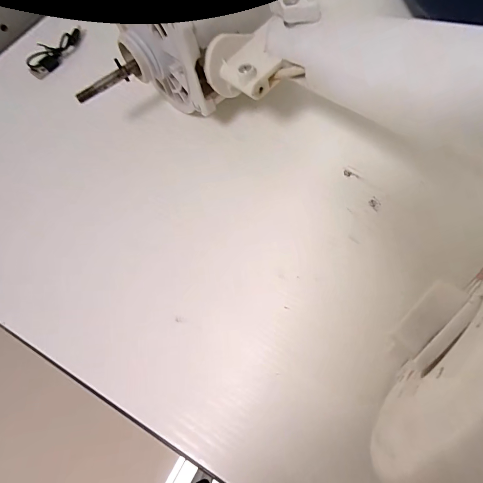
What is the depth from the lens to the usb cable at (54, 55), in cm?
32.5
